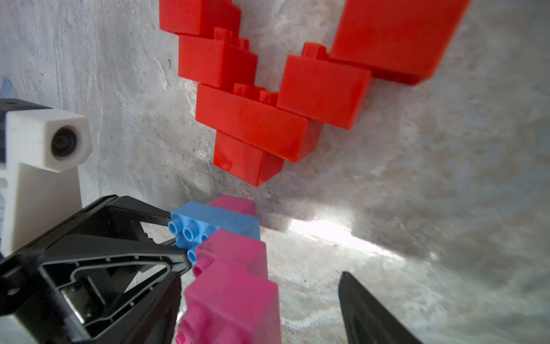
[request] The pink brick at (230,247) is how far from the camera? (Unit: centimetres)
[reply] 9.9 cm
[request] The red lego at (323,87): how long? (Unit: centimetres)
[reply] 3.2 cm
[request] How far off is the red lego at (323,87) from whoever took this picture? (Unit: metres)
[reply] 0.073 m
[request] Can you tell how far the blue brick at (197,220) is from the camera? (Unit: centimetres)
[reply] 12.5 cm
